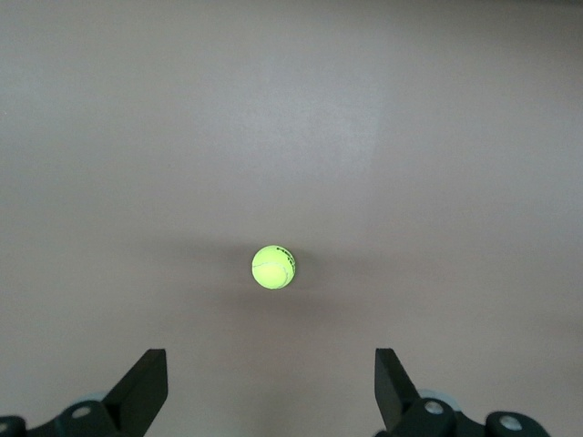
how wide would u say the ball at (274, 263) is
Answer:
6.0 cm
How far does the ball at (274, 263) lie from the point of view of this shot?
Answer:
49.9 cm
